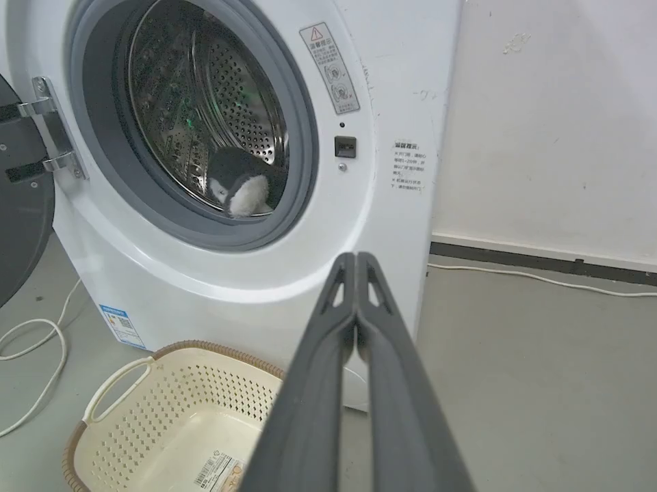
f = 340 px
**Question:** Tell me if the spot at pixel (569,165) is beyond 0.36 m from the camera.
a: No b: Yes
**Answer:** b

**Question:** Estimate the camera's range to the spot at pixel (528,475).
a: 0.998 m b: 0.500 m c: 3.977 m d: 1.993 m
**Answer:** b

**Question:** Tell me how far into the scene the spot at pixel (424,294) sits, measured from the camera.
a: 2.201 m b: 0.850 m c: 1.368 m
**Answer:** b

